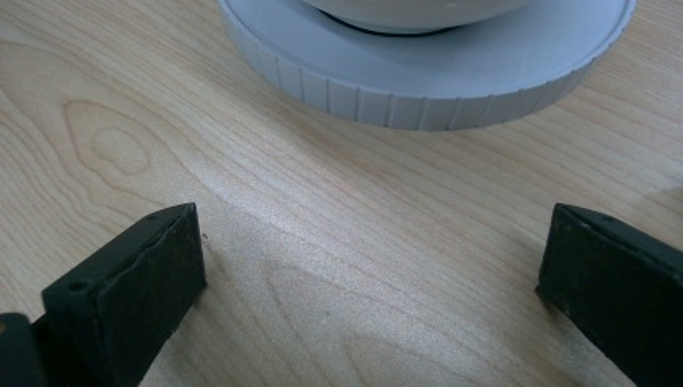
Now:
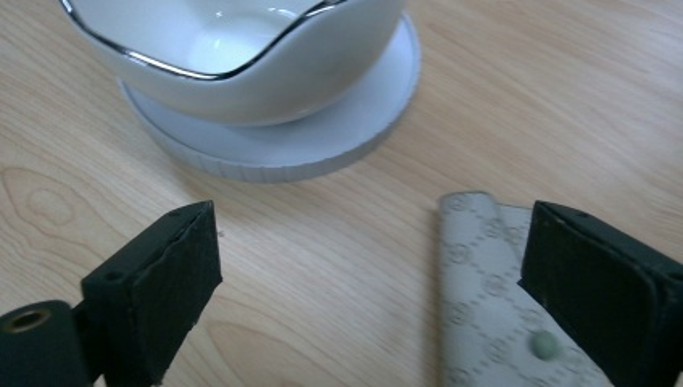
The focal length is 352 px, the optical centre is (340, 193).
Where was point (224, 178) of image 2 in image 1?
[355, 121]
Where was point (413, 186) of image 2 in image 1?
[643, 143]
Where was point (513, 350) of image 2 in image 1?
out of view
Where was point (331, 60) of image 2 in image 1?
out of view
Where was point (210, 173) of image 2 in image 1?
[335, 113]
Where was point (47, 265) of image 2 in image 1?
[110, 228]
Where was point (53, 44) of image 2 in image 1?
out of view
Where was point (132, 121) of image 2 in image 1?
[228, 49]
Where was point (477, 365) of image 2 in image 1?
out of view
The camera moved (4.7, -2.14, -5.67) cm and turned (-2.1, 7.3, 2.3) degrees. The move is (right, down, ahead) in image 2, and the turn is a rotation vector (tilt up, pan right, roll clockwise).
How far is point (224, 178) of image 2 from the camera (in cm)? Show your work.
Match in image 1: (355, 121)
Lens distortion: small
With the camera's turn undone = (355, 121) rotated by (2.1, -7.3, -2.3) degrees = (307, 108)
Shift in x = 307 − 224 = 83 px
Pixels from centre = 307 − 340 = -33 px
Depth = (focal length × move right − pixels from centre × move ahead) / shift = (352 × 4.7 − (-33) × (-5.67)) / 83 = (1654.4 − 187.11) / 83 = 1467.29 / 83 = 17.7 cm
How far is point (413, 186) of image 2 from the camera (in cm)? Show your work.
Match in image 1: (643, 143)
Lens distortion: small
With the camera's turn undone = (643, 143) rotated by (2.1, -7.3, -2.3) degrees = (572, 125)
Shift in x = 572 − 413 = 159 px
Pixels from centre = 572 − 340 = 232 px
Depth = (focal length × move right − pixels from centre × move ahead) / shift = (352 × 4.7 − 232 × (-5.67)) / 159 = (1654.4 − (-1315.44)) / 159 = 2969.84 / 159 = 18.7 cm
